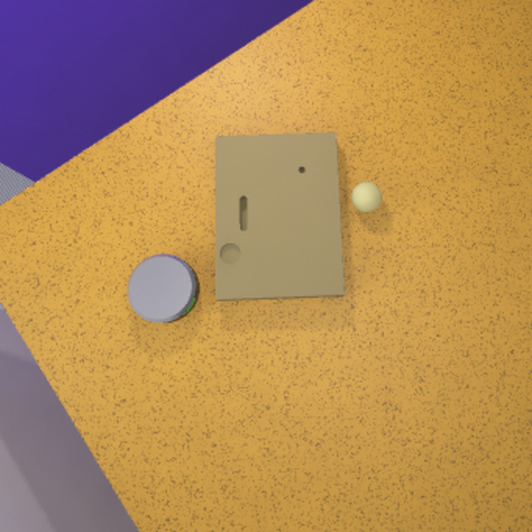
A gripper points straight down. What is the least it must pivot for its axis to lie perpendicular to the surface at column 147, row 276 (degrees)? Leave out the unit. 0
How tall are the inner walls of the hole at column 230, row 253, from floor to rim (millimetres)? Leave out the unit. 6
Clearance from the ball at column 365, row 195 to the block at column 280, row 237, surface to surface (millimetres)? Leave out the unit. 16
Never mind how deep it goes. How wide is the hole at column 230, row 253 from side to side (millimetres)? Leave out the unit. 27
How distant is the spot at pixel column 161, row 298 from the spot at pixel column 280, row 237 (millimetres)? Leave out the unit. 163
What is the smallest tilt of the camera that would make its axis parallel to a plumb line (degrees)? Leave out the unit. 8
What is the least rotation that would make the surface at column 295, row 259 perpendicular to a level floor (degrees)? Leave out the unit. 90
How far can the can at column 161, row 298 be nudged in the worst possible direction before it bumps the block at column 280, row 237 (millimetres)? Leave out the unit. 24
